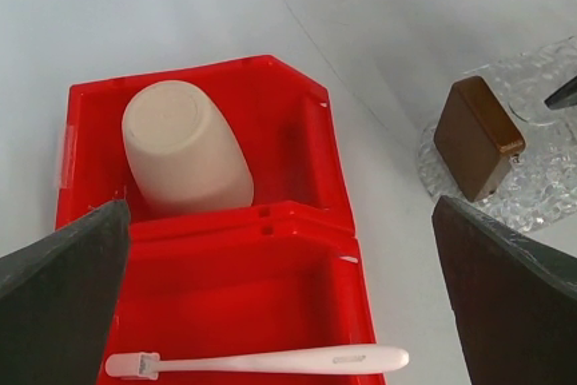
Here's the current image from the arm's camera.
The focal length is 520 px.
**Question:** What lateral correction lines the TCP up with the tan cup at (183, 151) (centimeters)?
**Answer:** Left 6.3 cm

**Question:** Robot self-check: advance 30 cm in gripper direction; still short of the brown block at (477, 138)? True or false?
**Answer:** False

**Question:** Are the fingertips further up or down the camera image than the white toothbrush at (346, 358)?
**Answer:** Up

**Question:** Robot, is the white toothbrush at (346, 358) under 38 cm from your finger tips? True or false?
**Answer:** True

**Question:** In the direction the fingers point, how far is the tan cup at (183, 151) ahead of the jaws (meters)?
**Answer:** About 0.125 m

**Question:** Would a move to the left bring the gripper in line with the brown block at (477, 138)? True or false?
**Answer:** False

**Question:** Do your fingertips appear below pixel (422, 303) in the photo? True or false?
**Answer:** False

